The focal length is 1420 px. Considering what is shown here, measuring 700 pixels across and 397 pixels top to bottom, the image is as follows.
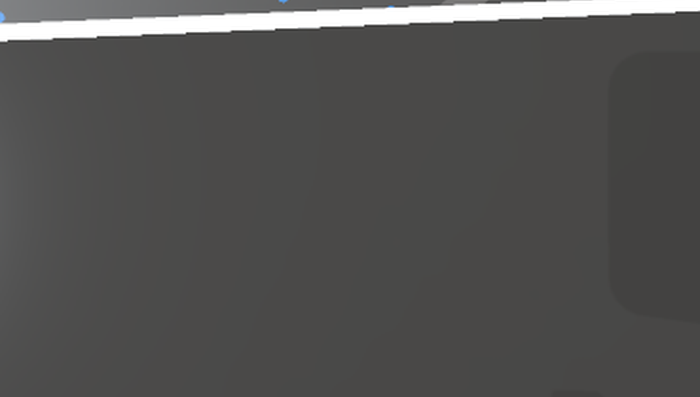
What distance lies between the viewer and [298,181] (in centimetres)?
16.9

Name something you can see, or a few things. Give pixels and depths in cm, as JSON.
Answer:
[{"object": "phone", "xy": [258, 280], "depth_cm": 17.0}]

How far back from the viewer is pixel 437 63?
0.560 ft

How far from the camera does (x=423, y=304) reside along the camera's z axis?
6.80 inches

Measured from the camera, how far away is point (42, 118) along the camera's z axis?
0.16m

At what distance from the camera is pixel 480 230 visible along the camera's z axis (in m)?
0.17
